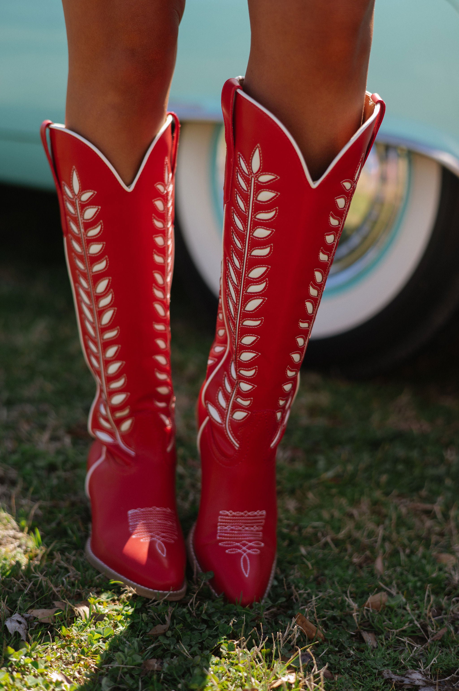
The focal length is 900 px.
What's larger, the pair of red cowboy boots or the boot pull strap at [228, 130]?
pair of red cowboy boots
